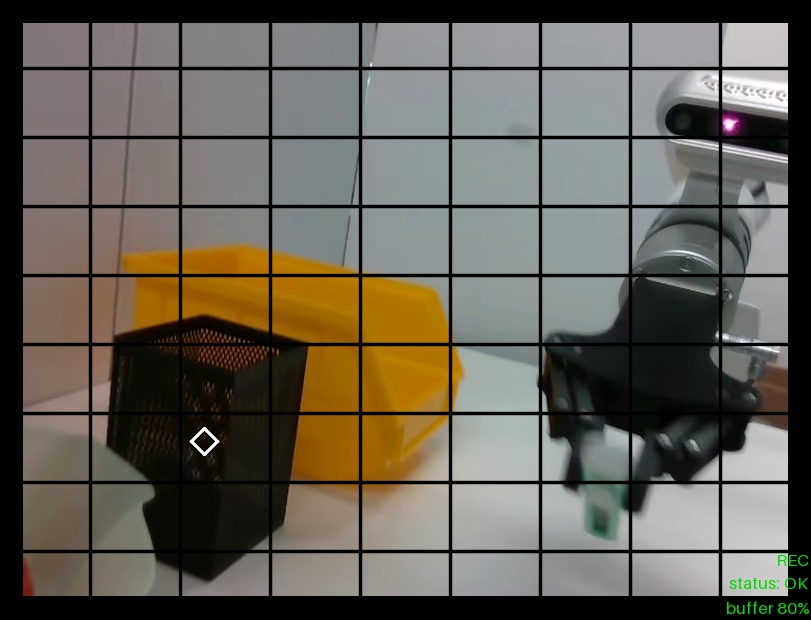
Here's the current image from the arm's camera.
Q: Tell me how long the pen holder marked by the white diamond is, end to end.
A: 138 mm.
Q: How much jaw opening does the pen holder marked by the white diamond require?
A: 97 mm.
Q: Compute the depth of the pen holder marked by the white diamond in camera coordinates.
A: 351 mm.
